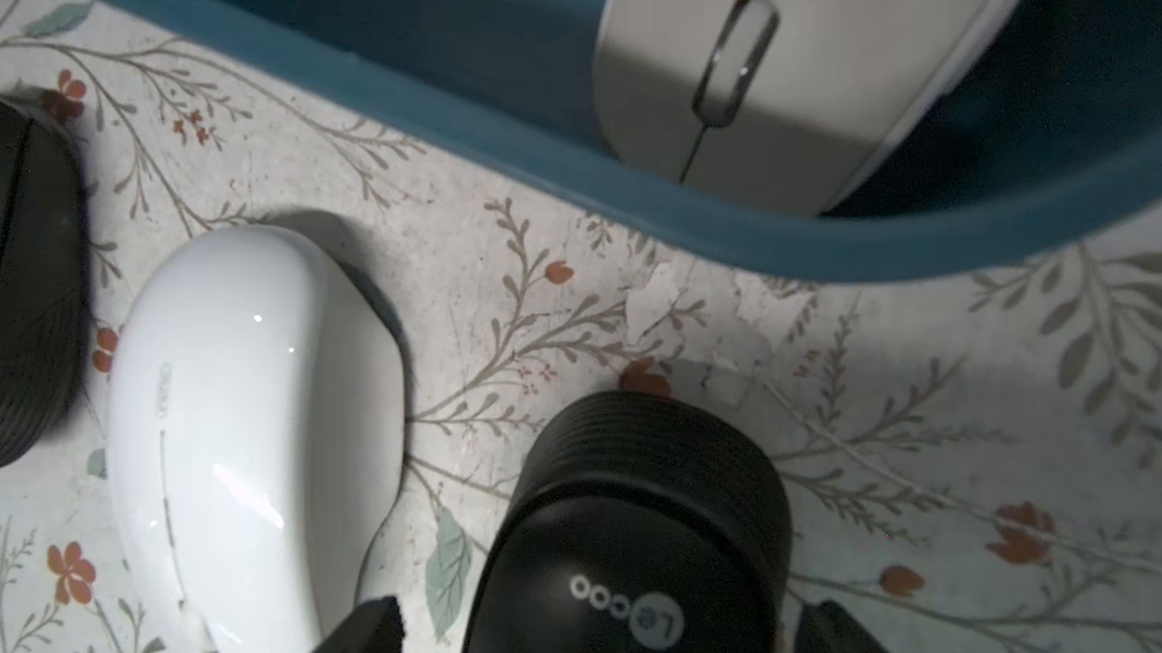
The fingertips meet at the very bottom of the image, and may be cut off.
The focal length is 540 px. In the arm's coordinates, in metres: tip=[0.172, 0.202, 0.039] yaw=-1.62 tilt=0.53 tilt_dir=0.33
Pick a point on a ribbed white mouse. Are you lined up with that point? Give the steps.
Ribbed white mouse: at (256, 377)
Going straight down, the gripper lands at: (607, 629)
Gap right in the picture ≈ -0.079 m
Gap up in the picture ≈ 0.039 m
Picture right, in the arm's axes = (cos(yaw), sin(yaw)) = (cos(-1.62), sin(-1.62)) = (-0.049, -0.999)
Picture up, in the arm's axes = (-sin(yaw), cos(yaw)) = (0.999, -0.049)
Move = gap right × picture right + gap up × picture up = -0.079 × (-0.049, -0.999) + 0.039 × (0.999, -0.049) = (0.043, 0.077) m
New position = tip + move = (0.172, 0.202) + (0.043, 0.077) = (0.215, 0.279) m
Distance to move = √(0.043² + 0.077²) = 0.088 m
Lined up (within 0.02 m)? 0.088 ≥ 0.02, so no
